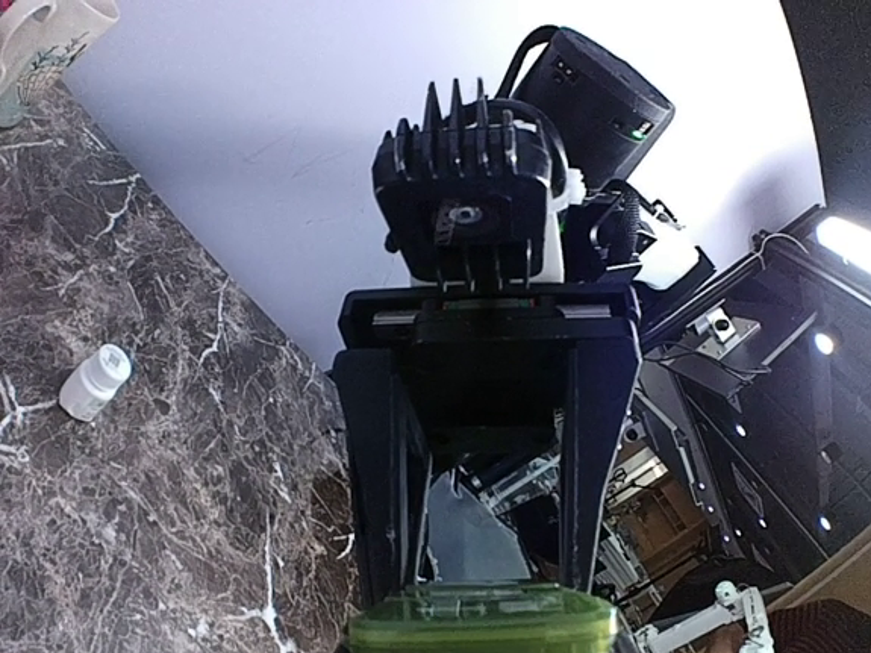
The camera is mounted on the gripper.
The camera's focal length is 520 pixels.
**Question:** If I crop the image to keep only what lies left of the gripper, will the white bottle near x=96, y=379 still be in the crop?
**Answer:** yes

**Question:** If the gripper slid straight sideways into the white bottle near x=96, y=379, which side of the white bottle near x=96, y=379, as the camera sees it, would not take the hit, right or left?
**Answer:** left

